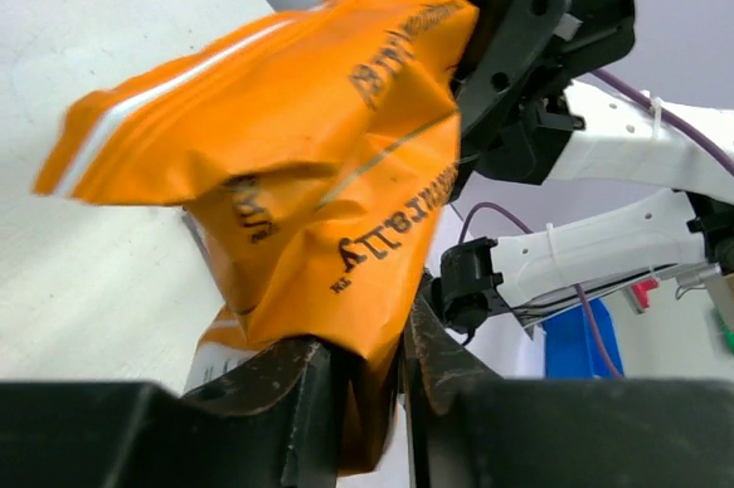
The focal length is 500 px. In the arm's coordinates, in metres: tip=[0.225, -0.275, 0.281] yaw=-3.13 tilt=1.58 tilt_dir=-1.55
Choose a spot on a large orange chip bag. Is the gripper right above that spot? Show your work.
Large orange chip bag: pixel (304, 136)
Spot straight below the gripper: (34, 467)
Error right in the image ≈ -0.054 m, after correcting for the viewing angle (in raw pixels, the point is right of the landing spot)
Error up in the image ≈ 0.003 m
Image right, in the arm's axes = (cos(yaw), sin(yaw)) = (cos(-3.13), sin(-3.13)) = (-1.000, -0.012)
Image up, in the arm's axes = (-sin(yaw), cos(yaw)) = (0.012, -1.000)
Move = error right × image right + error up × image up = -0.054 × (-1.000, -0.012) + 0.003 × (0.012, -1.000) = (0.054, -0.002) m
Goal = tip + move = (0.225, -0.275) + (0.054, -0.002) = (0.279, -0.277) m
Length of the move = √(0.054² + (-0.002)²) = 0.054 m
Lined up (within 0.02 m)? 0.054 ≥ 0.02, so no
